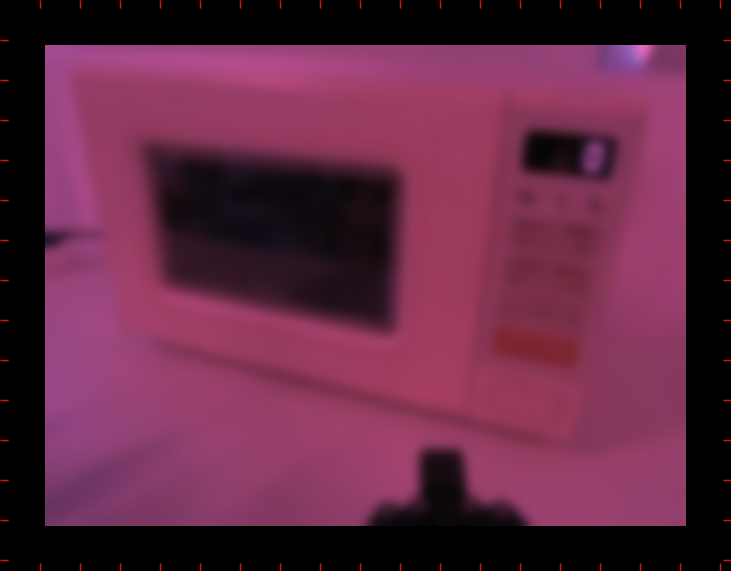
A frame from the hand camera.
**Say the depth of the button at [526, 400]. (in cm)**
33.6

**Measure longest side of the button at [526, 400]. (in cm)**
5.7

